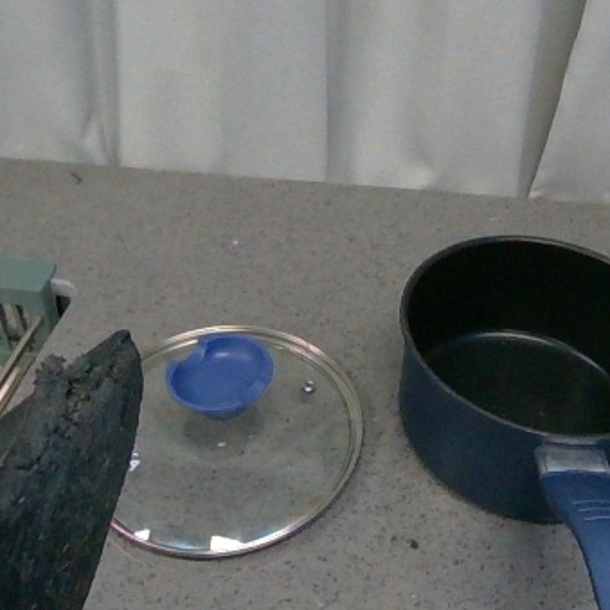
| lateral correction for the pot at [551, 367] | right: 12 centimeters |
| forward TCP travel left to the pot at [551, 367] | 30 centimeters |
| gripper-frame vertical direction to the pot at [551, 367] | down |
